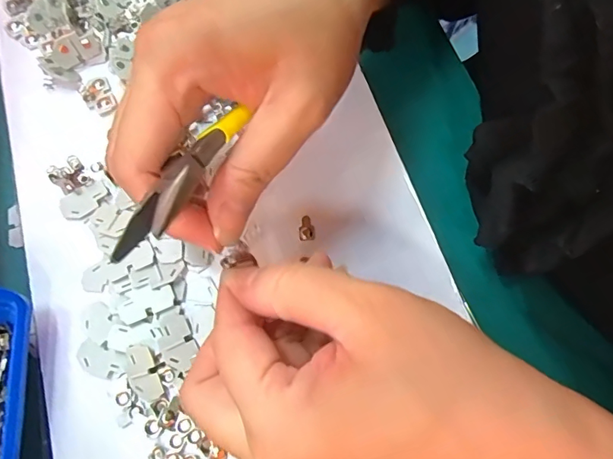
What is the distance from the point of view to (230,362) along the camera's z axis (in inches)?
5.87

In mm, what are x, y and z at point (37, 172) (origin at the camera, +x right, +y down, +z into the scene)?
(-147, -31, 254)

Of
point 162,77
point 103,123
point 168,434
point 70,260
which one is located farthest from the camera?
point 103,123

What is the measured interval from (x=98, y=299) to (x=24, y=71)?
150 mm

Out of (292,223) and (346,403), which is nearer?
(346,403)

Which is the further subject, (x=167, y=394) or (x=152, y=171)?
(x=167, y=394)

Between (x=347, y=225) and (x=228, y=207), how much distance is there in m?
0.09

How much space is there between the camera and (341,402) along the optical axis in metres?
0.13

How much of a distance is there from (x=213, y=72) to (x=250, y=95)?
0.051 ft

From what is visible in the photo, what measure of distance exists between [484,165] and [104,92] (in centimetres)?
21.7

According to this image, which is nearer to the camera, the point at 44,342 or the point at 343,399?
the point at 343,399

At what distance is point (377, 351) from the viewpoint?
134 mm

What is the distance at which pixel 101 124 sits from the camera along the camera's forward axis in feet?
0.88

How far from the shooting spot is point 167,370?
0.718 ft

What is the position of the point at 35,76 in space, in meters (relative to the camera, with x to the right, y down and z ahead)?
(-0.160, -0.090, 0.276)

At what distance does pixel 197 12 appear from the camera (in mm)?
156

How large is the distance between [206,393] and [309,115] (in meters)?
0.10

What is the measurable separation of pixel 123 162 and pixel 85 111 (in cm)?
13.6

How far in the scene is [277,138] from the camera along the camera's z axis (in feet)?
0.55

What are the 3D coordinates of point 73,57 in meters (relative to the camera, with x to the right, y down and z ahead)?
(-0.136, -0.100, 0.272)

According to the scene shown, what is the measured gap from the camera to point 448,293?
232mm

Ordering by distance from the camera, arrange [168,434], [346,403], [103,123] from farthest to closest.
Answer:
[103,123], [168,434], [346,403]

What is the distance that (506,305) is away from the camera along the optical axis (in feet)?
0.82
